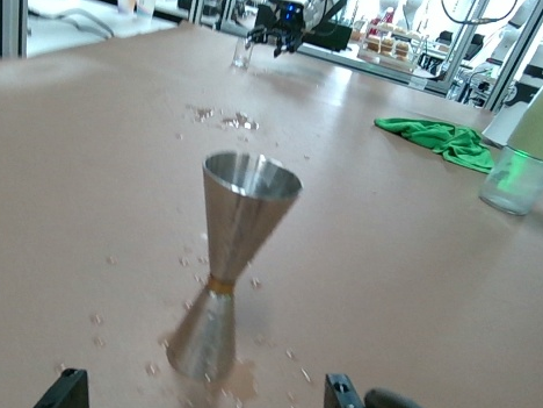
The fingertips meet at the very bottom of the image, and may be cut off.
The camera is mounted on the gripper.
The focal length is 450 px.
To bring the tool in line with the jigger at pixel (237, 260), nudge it right.
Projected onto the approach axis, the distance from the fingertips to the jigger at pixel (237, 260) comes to 5.9 cm.
